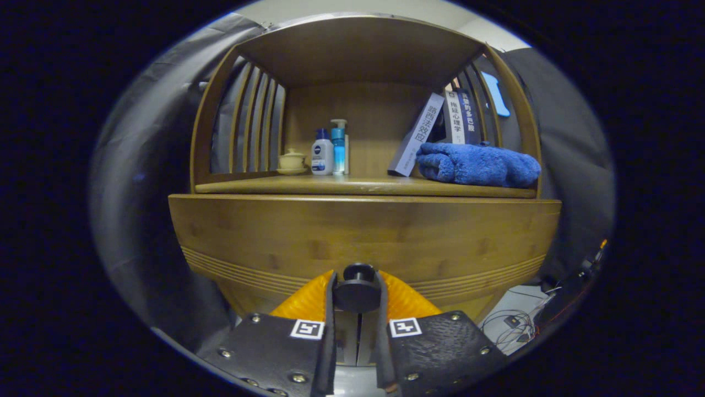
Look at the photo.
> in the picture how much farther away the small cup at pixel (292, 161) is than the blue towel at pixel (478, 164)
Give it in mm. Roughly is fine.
My estimate is 256 mm.
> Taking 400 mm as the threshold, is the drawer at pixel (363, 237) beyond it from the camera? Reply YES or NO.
NO
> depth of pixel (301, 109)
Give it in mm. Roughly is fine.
Approximately 477 mm.
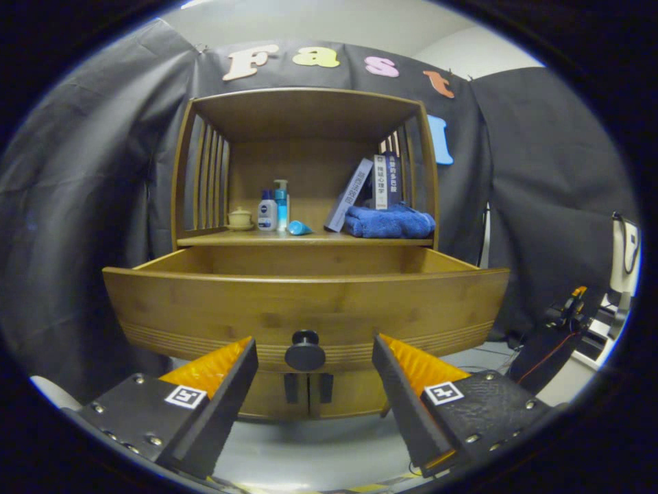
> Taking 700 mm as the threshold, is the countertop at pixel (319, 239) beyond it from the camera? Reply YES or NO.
NO
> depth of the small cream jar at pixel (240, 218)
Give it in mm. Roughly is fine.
Approximately 613 mm.
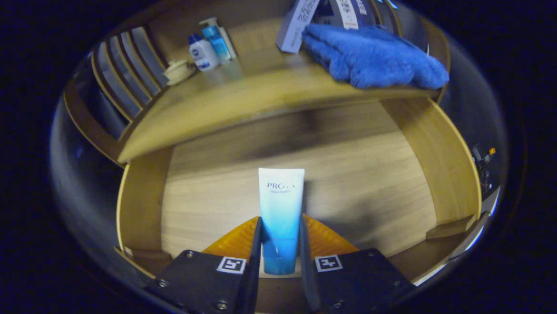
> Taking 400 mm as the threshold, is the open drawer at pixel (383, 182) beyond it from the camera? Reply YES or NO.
NO
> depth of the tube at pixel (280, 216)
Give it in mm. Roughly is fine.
Approximately 116 mm.
